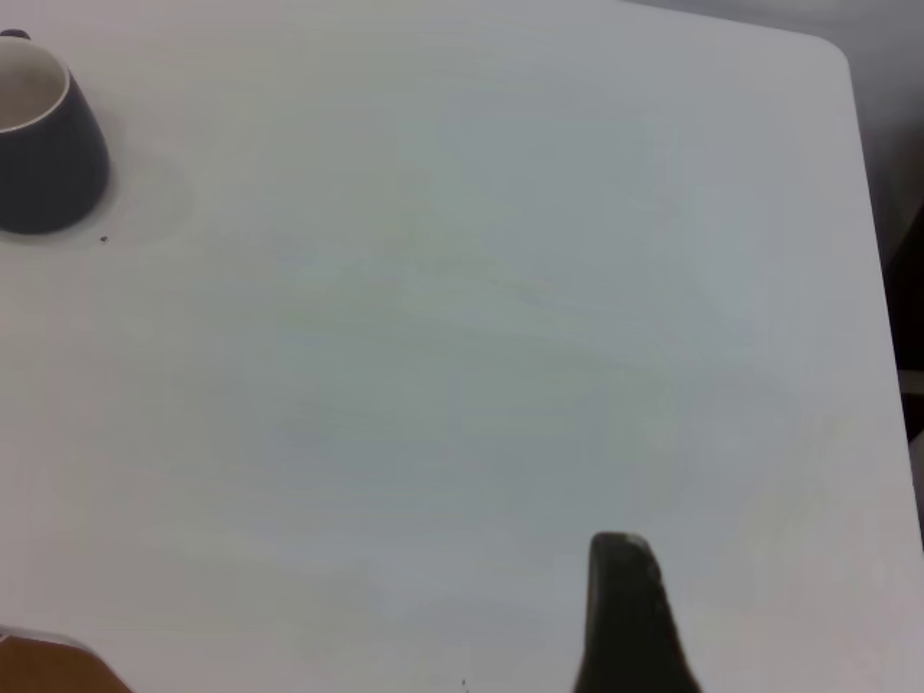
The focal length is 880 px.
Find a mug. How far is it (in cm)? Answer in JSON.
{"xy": [52, 147], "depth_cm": 49.4}
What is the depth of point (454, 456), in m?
0.501
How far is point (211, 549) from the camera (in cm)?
46.2
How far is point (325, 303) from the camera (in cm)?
54.1
